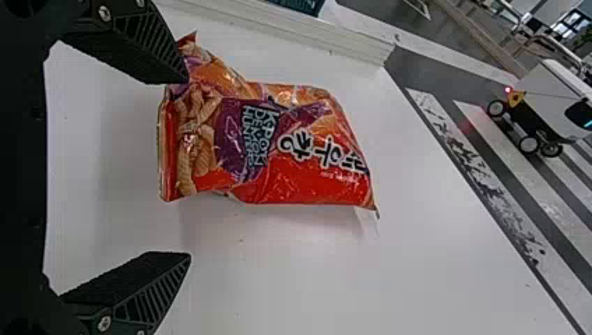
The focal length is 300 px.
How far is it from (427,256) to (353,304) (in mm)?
124

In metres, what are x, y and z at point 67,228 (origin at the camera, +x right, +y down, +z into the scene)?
(-0.149, 0.040, 0.192)

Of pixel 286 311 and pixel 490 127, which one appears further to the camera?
pixel 490 127

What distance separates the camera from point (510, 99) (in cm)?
314.2

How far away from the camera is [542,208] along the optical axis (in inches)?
95.25

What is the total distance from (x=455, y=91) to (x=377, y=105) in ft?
10.767

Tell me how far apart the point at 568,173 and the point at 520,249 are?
7.002ft

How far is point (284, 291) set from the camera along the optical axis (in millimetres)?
234

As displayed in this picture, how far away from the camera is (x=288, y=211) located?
0.285 m

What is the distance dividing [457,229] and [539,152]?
378.0 cm

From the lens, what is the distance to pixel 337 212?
310 mm

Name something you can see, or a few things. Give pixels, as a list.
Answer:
- red snack bag (300, 184)

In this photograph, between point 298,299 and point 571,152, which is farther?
point 571,152

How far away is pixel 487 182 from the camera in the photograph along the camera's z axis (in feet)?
7.441

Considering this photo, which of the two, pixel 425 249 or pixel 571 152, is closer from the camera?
pixel 425 249

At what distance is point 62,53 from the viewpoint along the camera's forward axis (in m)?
0.279

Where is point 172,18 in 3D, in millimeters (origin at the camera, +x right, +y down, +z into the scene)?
(-170, -195, 398)

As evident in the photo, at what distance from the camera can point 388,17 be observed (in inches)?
156.42
